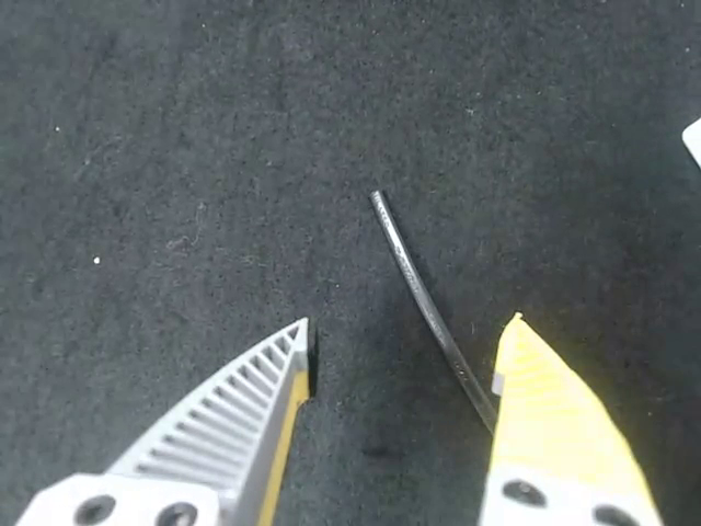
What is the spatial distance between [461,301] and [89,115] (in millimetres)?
144

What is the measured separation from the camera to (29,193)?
6.81 inches

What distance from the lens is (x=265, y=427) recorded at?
0.300ft

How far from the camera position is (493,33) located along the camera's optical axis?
0.572 feet

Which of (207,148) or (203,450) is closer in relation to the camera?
(203,450)

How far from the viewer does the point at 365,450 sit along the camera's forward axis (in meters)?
0.16

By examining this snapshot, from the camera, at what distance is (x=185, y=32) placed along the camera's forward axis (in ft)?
0.59

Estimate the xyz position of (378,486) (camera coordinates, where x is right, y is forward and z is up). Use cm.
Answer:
(1.2, 15.5, -7.1)

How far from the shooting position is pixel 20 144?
0.18m

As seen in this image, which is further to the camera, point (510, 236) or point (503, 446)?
point (510, 236)

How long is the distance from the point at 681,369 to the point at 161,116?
0.19 meters

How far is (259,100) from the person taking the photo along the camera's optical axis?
174 millimetres

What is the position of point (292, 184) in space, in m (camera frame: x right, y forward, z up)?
(-0.016, 0.170, 0.024)

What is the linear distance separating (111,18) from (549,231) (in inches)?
6.74

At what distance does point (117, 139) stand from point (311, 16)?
81 mm

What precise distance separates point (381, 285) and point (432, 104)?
65 mm

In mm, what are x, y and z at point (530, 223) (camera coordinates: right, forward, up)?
(63, 165, 11)

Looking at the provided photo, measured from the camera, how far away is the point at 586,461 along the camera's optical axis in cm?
8.6

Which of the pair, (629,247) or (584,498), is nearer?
(584,498)

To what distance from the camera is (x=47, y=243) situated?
0.558 ft

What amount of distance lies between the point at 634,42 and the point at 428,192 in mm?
89
